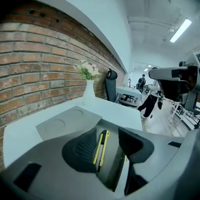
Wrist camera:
The knife near (100, 145) appears at a camera distance of 17.9 cm.
The straight-line distance between the surface at (105, 47) and the knife near (100, 145) is 104.9 cm.
The straight-line distance between the surface at (126, 49) and the surface at (80, 56) is 139.3 cm.
